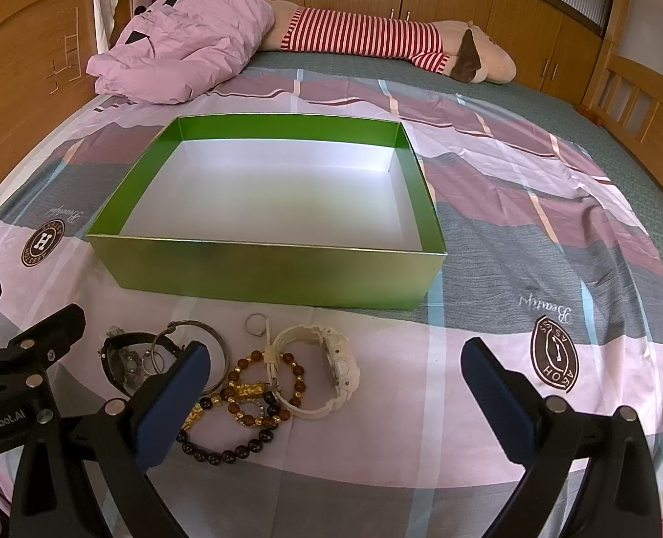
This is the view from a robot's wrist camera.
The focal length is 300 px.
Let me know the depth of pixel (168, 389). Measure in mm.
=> 75 millimeters.
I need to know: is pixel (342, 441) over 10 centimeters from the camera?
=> Yes.
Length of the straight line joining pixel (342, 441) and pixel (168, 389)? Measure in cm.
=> 14 centimeters.
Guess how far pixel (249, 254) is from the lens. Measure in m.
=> 0.19 meters.
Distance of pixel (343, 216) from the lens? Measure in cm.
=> 31 centimeters.
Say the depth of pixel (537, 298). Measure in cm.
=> 26 centimeters.
